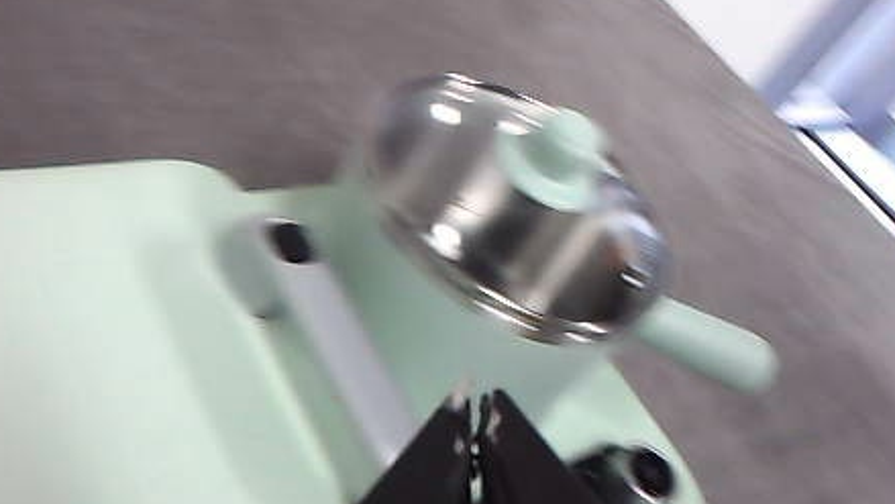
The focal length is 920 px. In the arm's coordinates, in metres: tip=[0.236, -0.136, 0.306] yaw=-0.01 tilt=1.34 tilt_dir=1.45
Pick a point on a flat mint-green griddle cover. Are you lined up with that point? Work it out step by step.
Flat mint-green griddle cover: pixel (35, 386)
Where the gripper would land if lowered straight down: below the image
Gap right in the image: about -0.080 m
Gap up in the image: about 0.134 m
Image right, in the arm's axes = (cos(yaw), sin(yaw)) = (cos(-0.01), sin(-0.01)) = (1.000, -0.010)
Image up, in the arm's axes = (-sin(yaw), cos(yaw)) = (0.010, 1.000)
Move = gap right * image right + gap up * image up = -0.080 * (1.000, -0.010) + 0.134 * (0.010, 1.000) = (-0.079, 0.135) m
Goal = tip + move = (0.236, -0.136) + (-0.079, 0.135) = (0.157, -0.001) m
Length of the move = sqrt((-0.079)^2 + 0.135^2) = 0.156 m
Lined up (within 0.02 m)? 0.156 >= 0.02, so no
